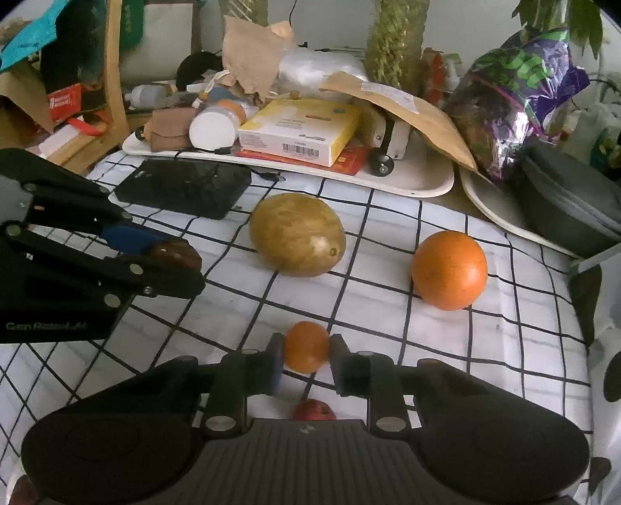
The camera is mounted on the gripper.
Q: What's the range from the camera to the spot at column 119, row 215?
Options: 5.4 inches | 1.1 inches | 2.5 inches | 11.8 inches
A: 5.4 inches
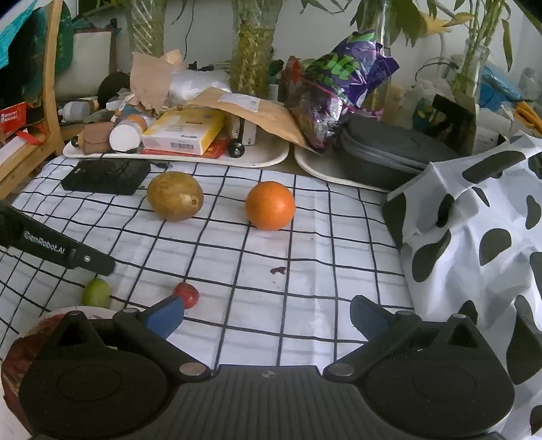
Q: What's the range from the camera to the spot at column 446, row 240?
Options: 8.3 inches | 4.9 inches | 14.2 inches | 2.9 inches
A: 8.3 inches
